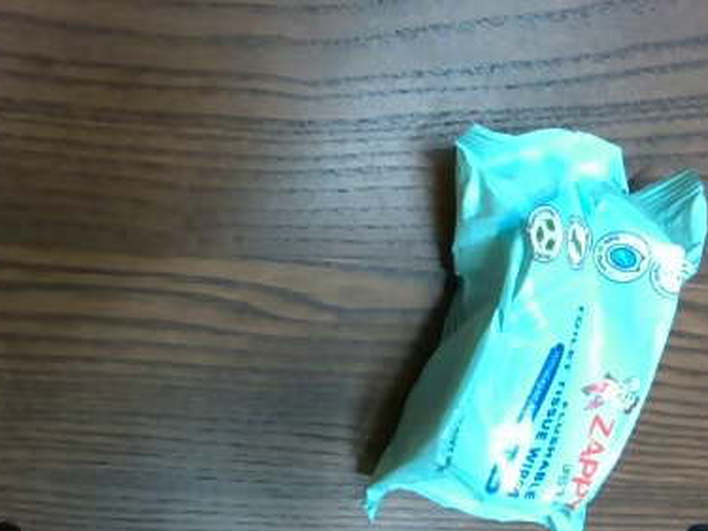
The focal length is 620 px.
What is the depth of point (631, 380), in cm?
17.3
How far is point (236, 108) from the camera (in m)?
0.172
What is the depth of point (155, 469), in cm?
20.2
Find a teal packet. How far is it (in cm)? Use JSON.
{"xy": [578, 254], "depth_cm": 15.8}
